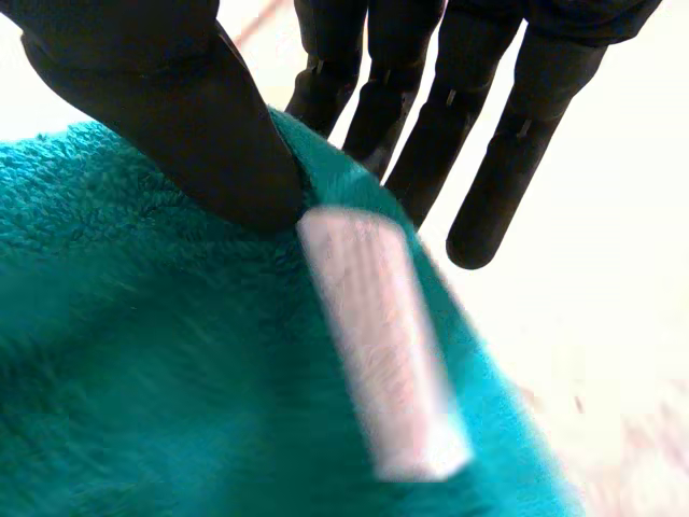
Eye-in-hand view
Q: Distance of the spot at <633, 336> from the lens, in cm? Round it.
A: 63 cm.
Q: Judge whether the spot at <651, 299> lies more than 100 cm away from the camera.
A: No.
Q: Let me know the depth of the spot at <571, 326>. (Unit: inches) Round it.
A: 25 in.
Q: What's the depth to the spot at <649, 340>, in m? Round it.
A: 0.63 m.
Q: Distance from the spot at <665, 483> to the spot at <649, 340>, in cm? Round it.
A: 19 cm.
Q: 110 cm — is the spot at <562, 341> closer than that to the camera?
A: Yes.
